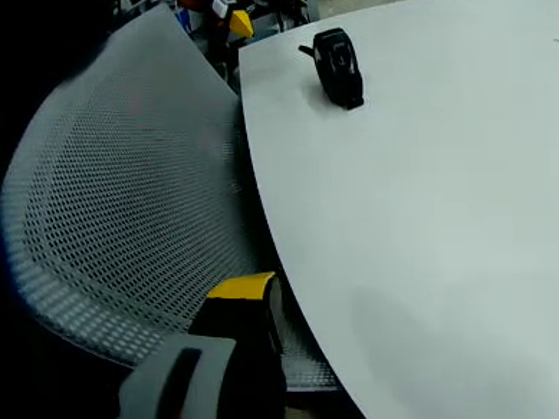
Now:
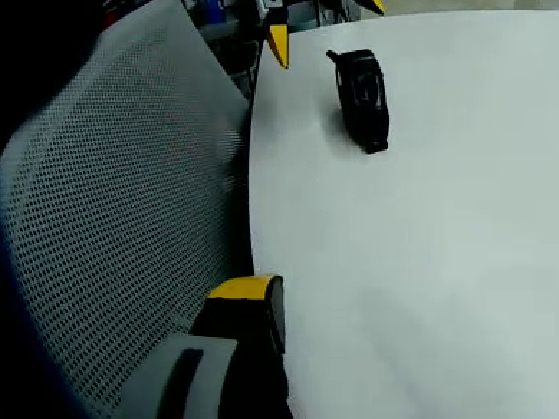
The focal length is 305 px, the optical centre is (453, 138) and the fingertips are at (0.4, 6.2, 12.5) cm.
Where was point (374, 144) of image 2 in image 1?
[352, 100]
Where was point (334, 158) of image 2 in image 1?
[319, 118]
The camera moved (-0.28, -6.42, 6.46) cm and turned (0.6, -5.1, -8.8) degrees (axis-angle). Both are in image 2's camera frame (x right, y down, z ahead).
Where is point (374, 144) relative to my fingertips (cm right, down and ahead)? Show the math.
Match in image 1: (352, 100)
Lens distortion: small
Corrected for the turn = (352, 100) rotated by (-0.6, 5.1, 8.8) degrees = (388, 92)
Parallax in y = 92 - 144 = -52 px
Pixels from centre = 92 - 138 = -46 px
Depth = (focal length · move down - pixels from centre · move ahead) / parallax = (305 · (-6.42) - (-46) · 6.46) / (-52) = (-1958.1 - (-297.16)) / (-52) = -1660.94 / (-52) = 31.9 cm
Right of the camera ≈ -8.5 cm
Down from the camera ≈ 0.6 cm
Offset = (right, down, depth) - fingertips = (-8.5, 0.6, 31.9) - (0.4, 6.2, 12.5) = (-8.9, -5.6, 19.4) cm
Would the fingertips close on that exact spot? no
